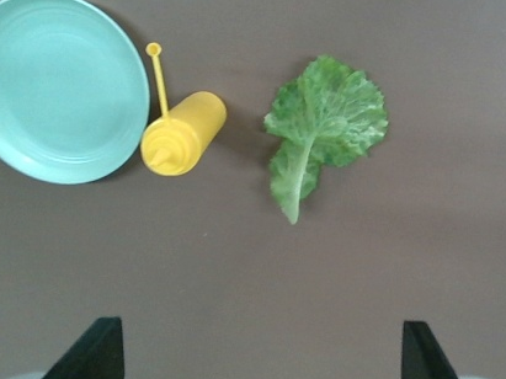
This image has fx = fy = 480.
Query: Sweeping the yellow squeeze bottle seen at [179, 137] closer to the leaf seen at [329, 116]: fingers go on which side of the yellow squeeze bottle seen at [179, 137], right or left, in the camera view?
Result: left
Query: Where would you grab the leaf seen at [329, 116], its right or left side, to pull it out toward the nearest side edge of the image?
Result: right
